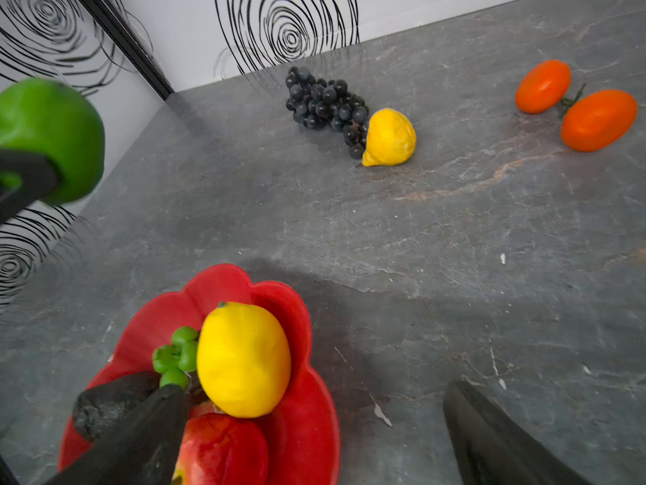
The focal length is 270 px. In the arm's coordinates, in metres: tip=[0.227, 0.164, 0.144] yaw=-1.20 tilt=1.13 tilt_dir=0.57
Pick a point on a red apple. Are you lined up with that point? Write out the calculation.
Red apple: pixel (224, 448)
Going straight down, the gripper lands at: (384, 422)
Gap right in the picture ≈ -0.093 m
Gap up in the picture ≈ -0.014 m
Picture right, in the arm's axes = (cos(yaw), sin(yaw)) = (cos(-1.20), sin(-1.20)) = (0.362, -0.932)
Picture up, in the arm's axes = (-sin(yaw), cos(yaw)) = (0.932, 0.362)
Move = gap right × picture right + gap up × picture up = -0.093 × (0.362, -0.932) + (-0.014) × (0.932, 0.362) = (-0.047, 0.082) m
Target = tip + move = (0.227, 0.164) + (-0.047, 0.082) = (0.180, 0.246) m
Distance to move = √((-0.047)² + 0.082²) = 0.095 m
Lined up (within 0.02 m)? 0.095 ≥ 0.02, so no
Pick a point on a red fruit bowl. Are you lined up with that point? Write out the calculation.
Red fruit bowl: pixel (299, 428)
Going straight down, the gripper lands at: (384, 422)
Gap right in the picture ≈ -0.063 m
Gap up in the picture ≈ -0.002 m
Picture right, in the arm's axes = (cos(yaw), sin(yaw)) = (cos(-1.20), sin(-1.20)) = (0.362, -0.932)
Picture up, in the arm's axes = (-sin(yaw), cos(yaw)) = (0.932, 0.362)
Move = gap right × picture right + gap up × picture up = -0.063 × (0.362, -0.932) + (-0.002) × (0.932, 0.362) = (-0.025, 0.058) m
Target = tip + move = (0.227, 0.164) + (-0.025, 0.058) = (0.202, 0.222) m
Distance to move = √((-0.025)² + 0.058²) = 0.063 m
Lined up (within 0.02 m)? 0.063 ≥ 0.02, so no
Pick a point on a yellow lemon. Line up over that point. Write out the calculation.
Yellow lemon: pixel (243, 359)
Going straight down, the gripper lands at: (384, 422)
Gap right in the picture ≈ -0.078 m
Gap up in the picture ≈ 0.032 m
Picture right, in the arm's axes = (cos(yaw), sin(yaw)) = (cos(-1.20), sin(-1.20)) = (0.362, -0.932)
Picture up, in the arm's axes = (-sin(yaw), cos(yaw)) = (0.932, 0.362)
Move = gap right × picture right + gap up × picture up = -0.078 × (0.362, -0.932) + 0.032 × (0.932, 0.362) = (0.002, 0.084) m
Target = tip + move = (0.227, 0.164) + (0.002, 0.084) = (0.229, 0.248) m
Distance to move = √(0.002² + 0.084²) = 0.084 m
Lined up before the move (within 0.02 m)? 0.084 ≥ 0.02, so no
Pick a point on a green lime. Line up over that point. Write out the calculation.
Green lime: pixel (44, 118)
Going straight down, the gripper lands at: (384, 422)
Gap right in the picture ≈ -0.113 m
Gap up in the picture ≈ 0.113 m
Picture right, in the arm's axes = (cos(yaw), sin(yaw)) = (cos(-1.20), sin(-1.20)) = (0.362, -0.932)
Picture up, in the arm's axes = (-sin(yaw), cos(yaw)) = (0.932, 0.362)
Move = gap right × picture right + gap up × picture up = -0.113 × (0.362, -0.932) + 0.113 × (0.932, 0.362) = (0.064, 0.146) m
Target = tip + move = (0.227, 0.164) + (0.064, 0.146) = (0.291, 0.310) m
Distance to move = √(0.064² + 0.146²) = 0.159 m
Lined up before the move (within 0.02 m)? 0.159 ≥ 0.02, so no
